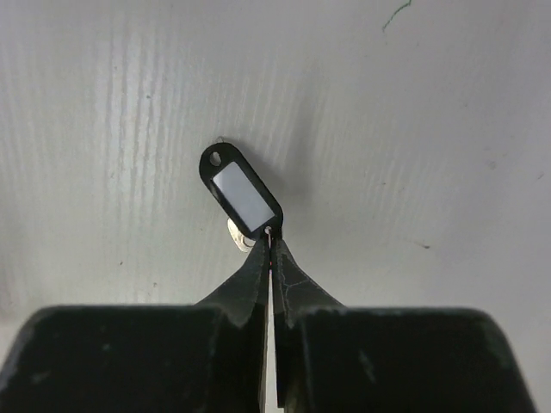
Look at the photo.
* **pixel x=328, y=326 z distance from camera:** 0.034m
* **pixel x=205, y=25 camera distance:** 0.130m
* **depth to pixel x=93, y=205:** 0.159m
* **depth of pixel x=271, y=23:** 0.131m
* **far object pixel x=523, y=325 vs pixel x=387, y=60:** pixel x=523, y=325
* **Euclidean distance pixel x=271, y=23 to pixel x=492, y=100:** 0.101m
* **distance camera to pixel x=492, y=100:** 0.147m
* **pixel x=523, y=325 distance from pixel x=93, y=205:** 0.252m
